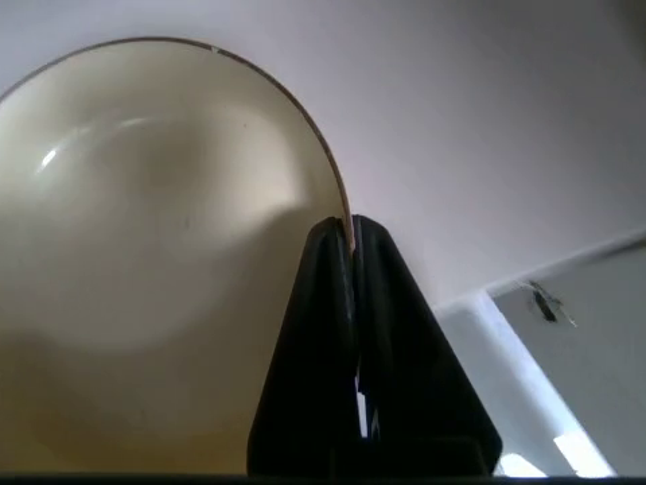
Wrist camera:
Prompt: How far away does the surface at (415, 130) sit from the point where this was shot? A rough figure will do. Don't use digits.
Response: Fourteen centimetres

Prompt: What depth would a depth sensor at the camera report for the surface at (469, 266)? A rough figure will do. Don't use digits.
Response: Fourteen centimetres

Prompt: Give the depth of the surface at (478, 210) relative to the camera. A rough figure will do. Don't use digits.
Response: Thirteen centimetres

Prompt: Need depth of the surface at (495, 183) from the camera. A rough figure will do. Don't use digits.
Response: Thirteen centimetres

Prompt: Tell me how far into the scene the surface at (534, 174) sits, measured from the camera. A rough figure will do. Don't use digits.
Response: Thirteen centimetres

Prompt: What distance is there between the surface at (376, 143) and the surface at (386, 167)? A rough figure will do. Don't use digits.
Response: One centimetre

